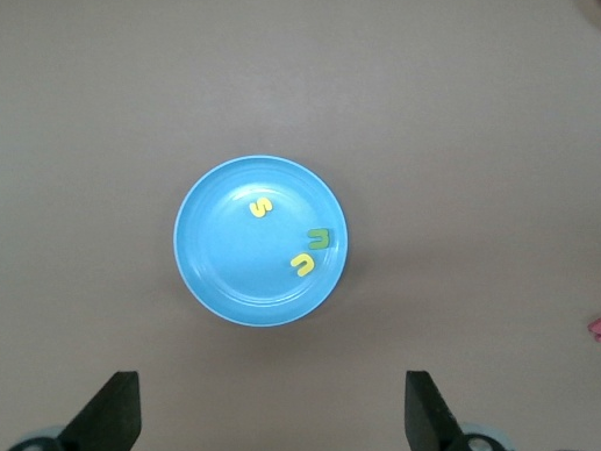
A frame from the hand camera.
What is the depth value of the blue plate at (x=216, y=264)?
about 21.0 in
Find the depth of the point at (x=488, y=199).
about 21.0 in
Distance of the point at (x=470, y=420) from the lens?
about 22.3 in
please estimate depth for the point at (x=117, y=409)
about 5.3 in
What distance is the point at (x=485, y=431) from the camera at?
about 22.3 in
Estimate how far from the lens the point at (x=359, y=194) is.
about 21.0 in
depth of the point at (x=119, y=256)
about 21.3 in
